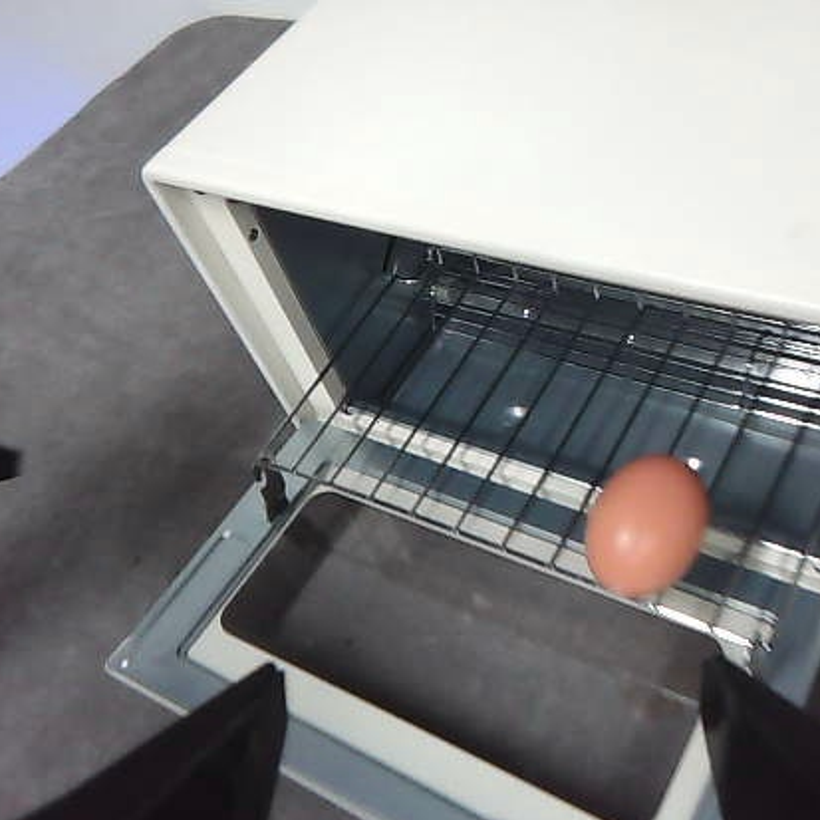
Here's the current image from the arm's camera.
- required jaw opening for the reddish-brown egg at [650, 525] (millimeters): 48
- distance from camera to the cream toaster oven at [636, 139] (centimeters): 30
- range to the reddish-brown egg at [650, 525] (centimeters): 34
